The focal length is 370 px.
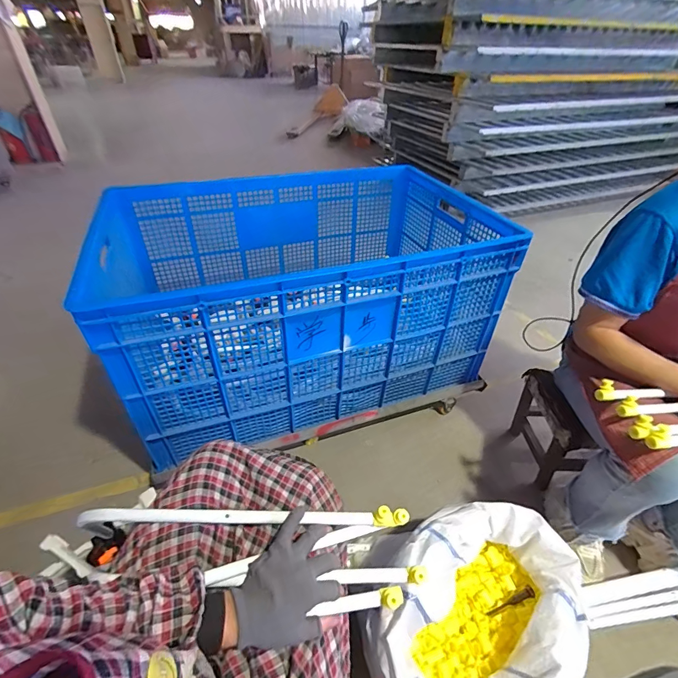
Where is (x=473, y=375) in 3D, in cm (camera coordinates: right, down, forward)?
(44.5, 11.9, 121.0)

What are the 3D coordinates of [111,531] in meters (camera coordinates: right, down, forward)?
(-0.378, 0.320, 0.610)

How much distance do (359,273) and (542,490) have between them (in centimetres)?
81.2

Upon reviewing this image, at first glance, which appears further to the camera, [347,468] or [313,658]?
[347,468]

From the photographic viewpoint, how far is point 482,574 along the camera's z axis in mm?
764

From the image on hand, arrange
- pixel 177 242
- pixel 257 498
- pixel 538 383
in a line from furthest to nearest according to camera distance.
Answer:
pixel 177 242, pixel 538 383, pixel 257 498

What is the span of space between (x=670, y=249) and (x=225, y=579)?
0.897m

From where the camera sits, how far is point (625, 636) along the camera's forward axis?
0.829 meters

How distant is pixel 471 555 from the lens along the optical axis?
2.351 feet

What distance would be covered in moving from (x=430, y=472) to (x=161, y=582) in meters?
0.828

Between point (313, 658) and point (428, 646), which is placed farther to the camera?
point (428, 646)

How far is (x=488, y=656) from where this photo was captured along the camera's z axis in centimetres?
65.4

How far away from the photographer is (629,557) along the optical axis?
2.938 ft

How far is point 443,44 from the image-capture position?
7.326ft

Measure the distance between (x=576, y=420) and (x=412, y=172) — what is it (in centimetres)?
102.0

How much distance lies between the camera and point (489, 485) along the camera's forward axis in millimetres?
1047

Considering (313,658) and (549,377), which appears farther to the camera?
(549,377)

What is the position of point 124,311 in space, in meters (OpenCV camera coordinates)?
(-0.377, -0.048, 0.645)

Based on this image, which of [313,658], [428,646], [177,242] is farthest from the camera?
[177,242]

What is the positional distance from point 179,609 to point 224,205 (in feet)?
3.709

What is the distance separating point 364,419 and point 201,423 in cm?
46.9

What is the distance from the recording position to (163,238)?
1.202m

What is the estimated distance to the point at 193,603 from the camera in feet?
1.280
